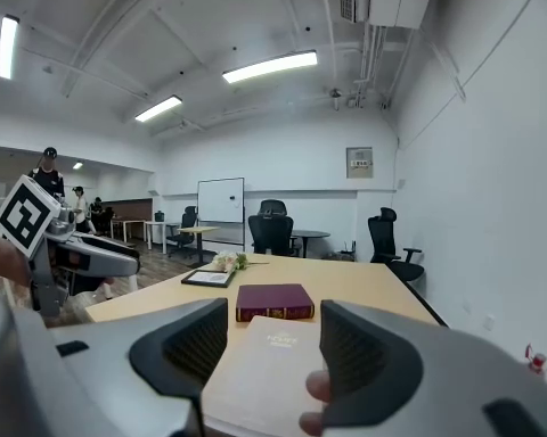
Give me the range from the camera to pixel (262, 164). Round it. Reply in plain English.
Pixel (262, 164) has a depth from the camera of 323 centimeters.
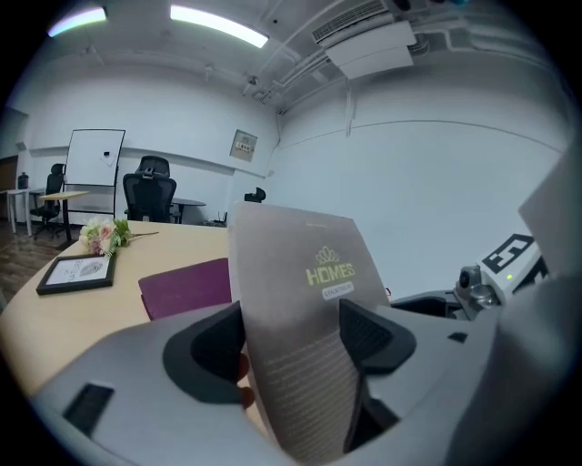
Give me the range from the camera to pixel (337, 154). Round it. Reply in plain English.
Pixel (337, 154) has a depth from the camera of 150 centimeters.
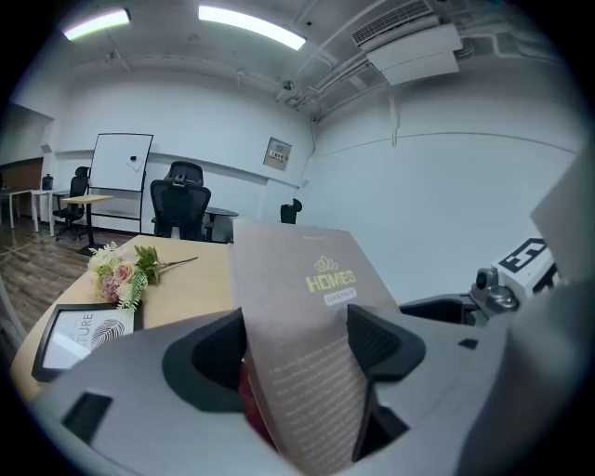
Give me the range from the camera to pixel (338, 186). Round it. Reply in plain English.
Pixel (338, 186) has a depth from the camera of 191 centimeters.
